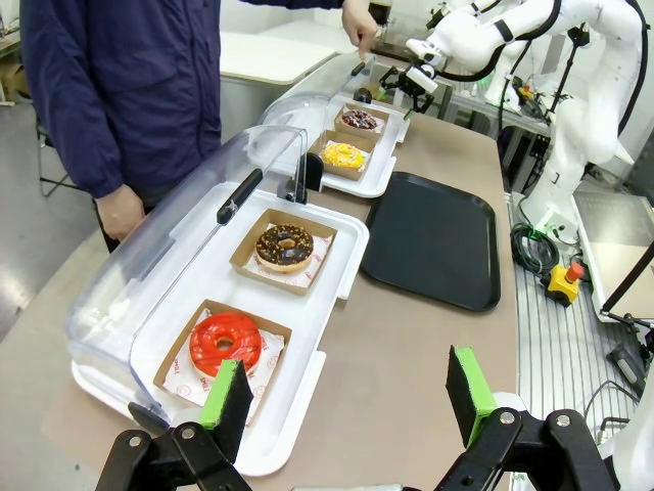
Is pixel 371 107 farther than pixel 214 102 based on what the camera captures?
Yes

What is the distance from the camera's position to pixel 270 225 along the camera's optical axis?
24.96 inches

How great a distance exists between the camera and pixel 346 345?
511mm

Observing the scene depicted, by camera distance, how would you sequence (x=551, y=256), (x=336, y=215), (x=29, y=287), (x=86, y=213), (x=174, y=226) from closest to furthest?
(x=174, y=226) → (x=336, y=215) → (x=551, y=256) → (x=29, y=287) → (x=86, y=213)

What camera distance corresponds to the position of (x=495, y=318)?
584 millimetres

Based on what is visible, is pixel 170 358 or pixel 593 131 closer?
pixel 170 358

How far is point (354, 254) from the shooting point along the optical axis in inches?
23.57

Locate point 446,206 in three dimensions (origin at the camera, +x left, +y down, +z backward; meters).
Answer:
(-0.245, -0.129, -0.777)

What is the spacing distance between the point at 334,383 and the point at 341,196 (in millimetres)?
401

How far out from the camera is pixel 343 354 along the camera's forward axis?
1.642ft

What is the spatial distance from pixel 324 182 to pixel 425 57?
411 mm

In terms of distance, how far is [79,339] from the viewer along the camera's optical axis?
0.291m

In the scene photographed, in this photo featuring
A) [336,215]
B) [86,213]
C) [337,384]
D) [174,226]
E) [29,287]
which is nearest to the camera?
[174,226]

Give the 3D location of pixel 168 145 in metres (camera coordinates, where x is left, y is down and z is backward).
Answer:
(0.311, -0.222, -0.618)

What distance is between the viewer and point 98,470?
33.1 centimetres

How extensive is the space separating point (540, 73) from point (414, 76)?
2.098 m

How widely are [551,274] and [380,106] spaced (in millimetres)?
665

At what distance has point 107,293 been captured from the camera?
308 mm

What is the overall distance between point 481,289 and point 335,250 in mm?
270

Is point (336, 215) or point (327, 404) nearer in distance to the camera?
point (327, 404)

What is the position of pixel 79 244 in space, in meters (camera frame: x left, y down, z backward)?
(1.356, -0.106, -1.637)

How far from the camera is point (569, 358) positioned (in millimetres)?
698

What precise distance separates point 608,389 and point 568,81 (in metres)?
2.991
